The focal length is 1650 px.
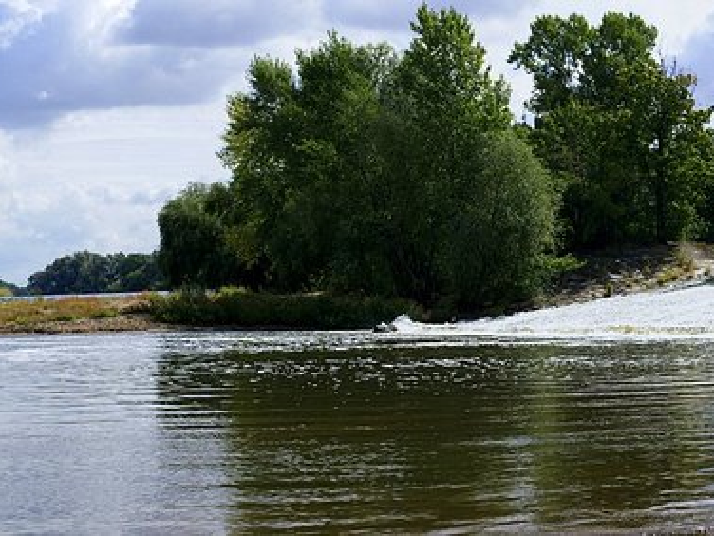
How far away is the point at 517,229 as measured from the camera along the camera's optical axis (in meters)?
62.2

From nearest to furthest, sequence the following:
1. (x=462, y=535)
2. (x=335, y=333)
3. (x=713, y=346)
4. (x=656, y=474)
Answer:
(x=462, y=535) < (x=656, y=474) < (x=713, y=346) < (x=335, y=333)

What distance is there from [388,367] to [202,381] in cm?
499

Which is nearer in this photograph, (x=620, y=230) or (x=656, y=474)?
(x=656, y=474)

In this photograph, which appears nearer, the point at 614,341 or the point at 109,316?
the point at 614,341

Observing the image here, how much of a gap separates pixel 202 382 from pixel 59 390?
274 centimetres

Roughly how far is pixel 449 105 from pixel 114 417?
43292 millimetres

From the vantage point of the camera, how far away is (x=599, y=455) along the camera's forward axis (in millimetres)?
15654

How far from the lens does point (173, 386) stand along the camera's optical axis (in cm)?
2764

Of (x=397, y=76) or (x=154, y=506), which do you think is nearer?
(x=154, y=506)

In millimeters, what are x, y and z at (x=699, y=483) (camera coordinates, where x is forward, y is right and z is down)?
(13497, 2801, 1762)

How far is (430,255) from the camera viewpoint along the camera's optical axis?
2536 inches

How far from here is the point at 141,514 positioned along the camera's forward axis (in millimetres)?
12531

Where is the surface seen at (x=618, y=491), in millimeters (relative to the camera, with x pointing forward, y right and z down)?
(13095, 2071, 1771)

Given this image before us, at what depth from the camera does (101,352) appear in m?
41.9

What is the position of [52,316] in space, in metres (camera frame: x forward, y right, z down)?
(61.93, -11.50, 1.83)

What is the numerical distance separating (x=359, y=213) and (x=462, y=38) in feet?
26.7

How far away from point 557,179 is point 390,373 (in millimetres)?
39638

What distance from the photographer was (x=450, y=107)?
63.3 meters

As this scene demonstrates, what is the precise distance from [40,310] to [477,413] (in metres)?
44.1

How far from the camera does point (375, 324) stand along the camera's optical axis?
199 feet

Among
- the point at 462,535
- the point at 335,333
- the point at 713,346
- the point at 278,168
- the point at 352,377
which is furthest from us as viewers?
the point at 278,168

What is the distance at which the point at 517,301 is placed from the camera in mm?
63256
